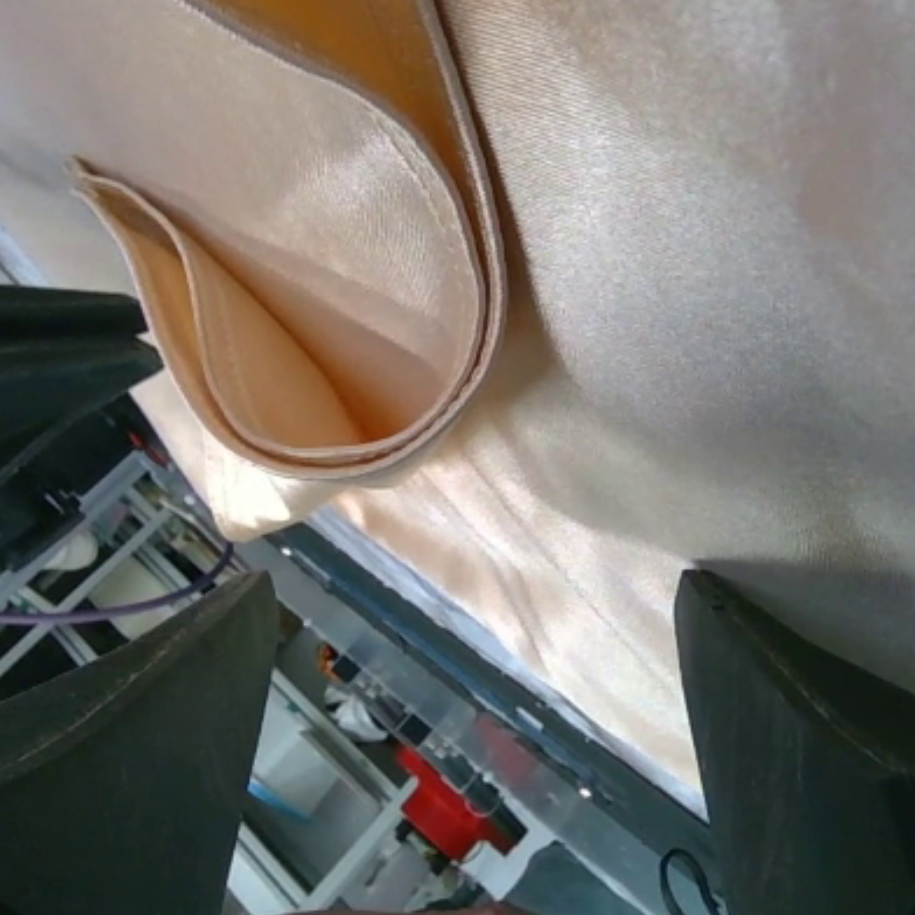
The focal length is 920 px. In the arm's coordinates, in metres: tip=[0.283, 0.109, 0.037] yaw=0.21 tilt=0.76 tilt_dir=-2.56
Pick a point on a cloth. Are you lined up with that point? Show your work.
Cloth: pixel (855, 180)
Going straight down, the gripper lands at: (563, 495)
Gap right in the picture ≈ 0.023 m
Gap up in the picture ≈ 0.090 m
Picture right, in the arm's axes = (cos(yaw), sin(yaw)) = (cos(0.21), sin(0.21)) = (0.978, 0.208)
Picture up, in the arm's axes = (-sin(yaw), cos(yaw)) = (-0.208, 0.978)
Move = gap right · picture right + gap up · picture up = 0.023 · (0.978, 0.208) + 0.090 · (-0.208, 0.978) = (0.004, 0.093) m
Goal = tip + move = (0.283, 0.109) + (0.004, 0.093) = (0.287, 0.202) m
Distance to move = √(0.004² + 0.093²) = 0.093 m
Lined up (within 0.02 m)? 0.093 ≥ 0.02, so no
